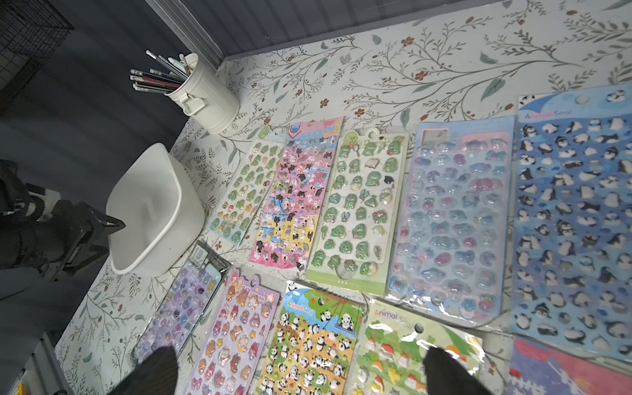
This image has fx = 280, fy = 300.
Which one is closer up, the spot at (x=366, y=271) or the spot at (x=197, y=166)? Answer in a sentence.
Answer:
That would be the spot at (x=366, y=271).
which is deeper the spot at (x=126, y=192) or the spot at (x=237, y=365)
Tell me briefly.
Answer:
The spot at (x=126, y=192), I'd say.
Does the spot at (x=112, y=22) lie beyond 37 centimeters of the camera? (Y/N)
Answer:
Y
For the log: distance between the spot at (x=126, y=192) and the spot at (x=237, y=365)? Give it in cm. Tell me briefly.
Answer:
Estimated: 40 centimeters.
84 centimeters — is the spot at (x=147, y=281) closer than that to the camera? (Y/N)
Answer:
Y
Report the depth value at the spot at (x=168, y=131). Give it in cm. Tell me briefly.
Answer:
Around 71 centimeters.
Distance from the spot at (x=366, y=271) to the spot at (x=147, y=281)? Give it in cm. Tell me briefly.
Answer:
Roughly 39 centimeters.
